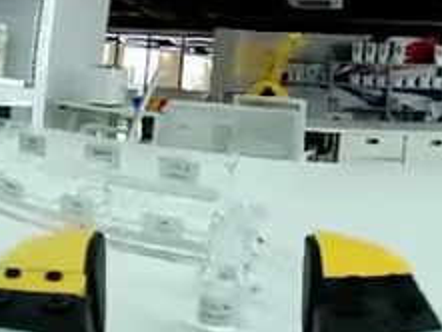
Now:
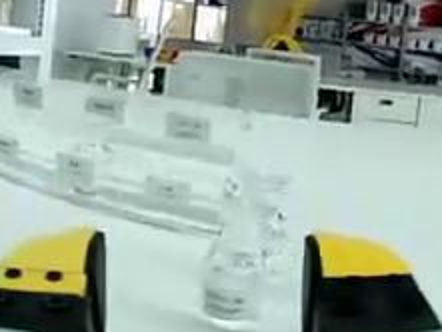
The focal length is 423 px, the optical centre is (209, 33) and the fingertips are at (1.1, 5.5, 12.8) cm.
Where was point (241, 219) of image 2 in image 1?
[226, 236]
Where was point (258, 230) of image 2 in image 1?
[241, 247]
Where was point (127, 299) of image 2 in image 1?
[126, 311]
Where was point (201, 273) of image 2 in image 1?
[195, 290]
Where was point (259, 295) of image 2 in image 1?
[244, 306]
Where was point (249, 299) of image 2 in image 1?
[236, 307]
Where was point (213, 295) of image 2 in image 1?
[206, 304]
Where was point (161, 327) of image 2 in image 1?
out of view
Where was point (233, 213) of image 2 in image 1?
[219, 233]
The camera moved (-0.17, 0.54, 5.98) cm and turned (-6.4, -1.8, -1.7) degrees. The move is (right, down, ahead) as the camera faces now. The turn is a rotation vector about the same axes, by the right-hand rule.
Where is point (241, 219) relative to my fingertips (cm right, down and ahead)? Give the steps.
Match in image 1: (226, 236)
Lens distortion: too large to triangulate
Depth by eye ≈ 26.7 cm
Right of the camera ≈ 2.2 cm
Down from the camera ≈ 12.6 cm
Offset = (right, down, depth) - fingertips = (2.2, 12.6, 26.7) - (1.1, 5.5, 12.8) = (1.1, 7.1, 13.9) cm
Between the fingers? no
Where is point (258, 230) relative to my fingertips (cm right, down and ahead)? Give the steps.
Match in image 1: (241, 247)
Lens distortion: too large to triangulate
Depth by eye ≈ 26.3 cm
Right of the camera ≈ 3.3 cm
Down from the camera ≈ 13.4 cm
Offset = (right, down, depth) - fingertips = (3.3, 13.4, 26.3) - (1.1, 5.5, 12.8) = (2.2, 7.9, 13.5) cm
Between the fingers? no
